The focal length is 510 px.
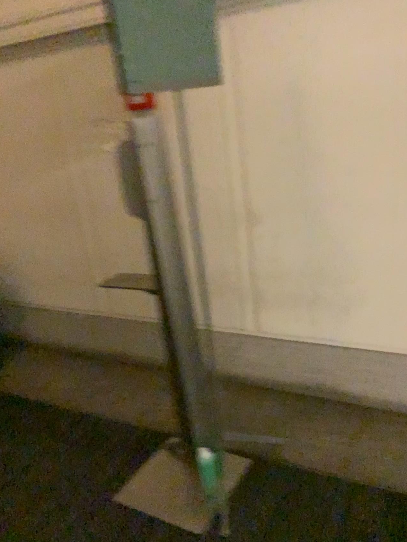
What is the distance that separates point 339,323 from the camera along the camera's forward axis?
221cm

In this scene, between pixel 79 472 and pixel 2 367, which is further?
pixel 2 367

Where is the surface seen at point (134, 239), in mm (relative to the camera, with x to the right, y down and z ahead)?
(-357, -163, 2637)

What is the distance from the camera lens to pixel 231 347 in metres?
2.57

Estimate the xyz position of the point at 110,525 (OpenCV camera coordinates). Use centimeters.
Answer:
(-33, 90, 178)

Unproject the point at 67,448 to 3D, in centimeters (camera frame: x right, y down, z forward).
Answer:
(-60, 79, 224)

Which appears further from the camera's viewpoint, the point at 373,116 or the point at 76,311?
the point at 76,311

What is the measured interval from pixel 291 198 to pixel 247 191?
0.66ft

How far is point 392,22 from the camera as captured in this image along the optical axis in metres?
1.73

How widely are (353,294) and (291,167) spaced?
594 millimetres

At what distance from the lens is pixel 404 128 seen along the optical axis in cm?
181

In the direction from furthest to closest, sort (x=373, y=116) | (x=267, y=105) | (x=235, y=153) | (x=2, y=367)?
(x=2, y=367) > (x=235, y=153) > (x=267, y=105) > (x=373, y=116)

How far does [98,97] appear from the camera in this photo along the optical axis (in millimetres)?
2447

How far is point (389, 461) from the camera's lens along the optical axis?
6.29 ft

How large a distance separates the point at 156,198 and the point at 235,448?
1.06 metres

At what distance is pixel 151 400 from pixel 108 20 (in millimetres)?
1777

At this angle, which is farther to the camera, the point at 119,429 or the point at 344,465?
the point at 119,429

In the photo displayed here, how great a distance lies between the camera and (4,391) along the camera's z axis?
279cm

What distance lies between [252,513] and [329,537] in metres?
0.27

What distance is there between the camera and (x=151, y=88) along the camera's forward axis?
1386 millimetres

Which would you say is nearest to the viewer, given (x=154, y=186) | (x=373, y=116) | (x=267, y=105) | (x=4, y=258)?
(x=154, y=186)

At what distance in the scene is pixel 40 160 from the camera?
2.78 meters

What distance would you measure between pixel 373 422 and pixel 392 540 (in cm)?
60
